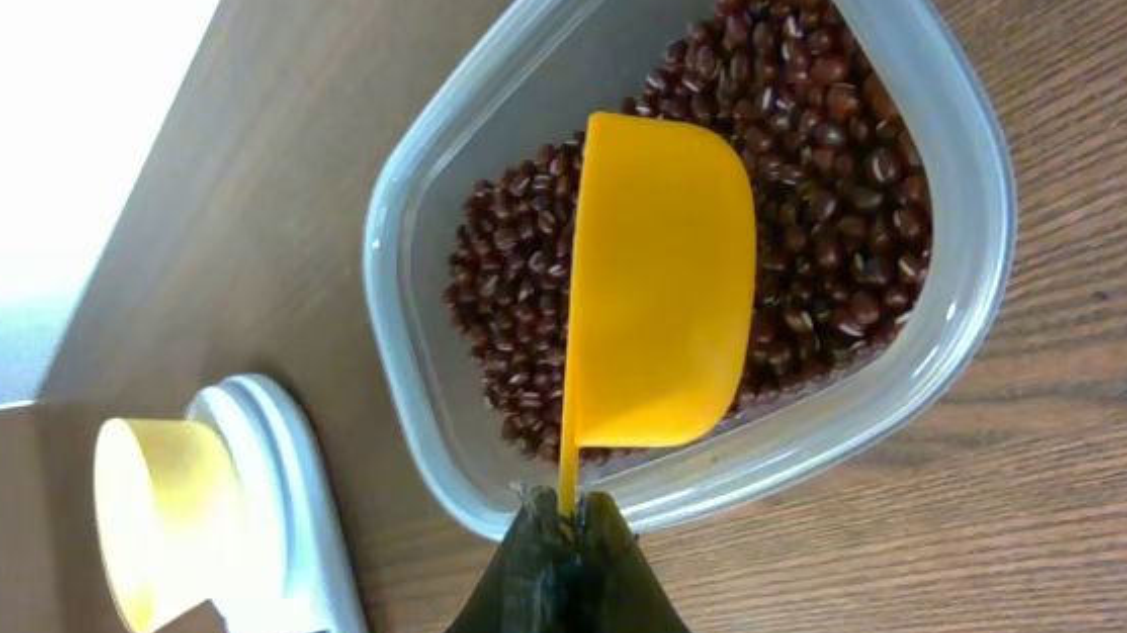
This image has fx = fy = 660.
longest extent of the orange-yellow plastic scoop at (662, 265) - 5.5 cm
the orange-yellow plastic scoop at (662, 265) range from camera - 10.1 cm
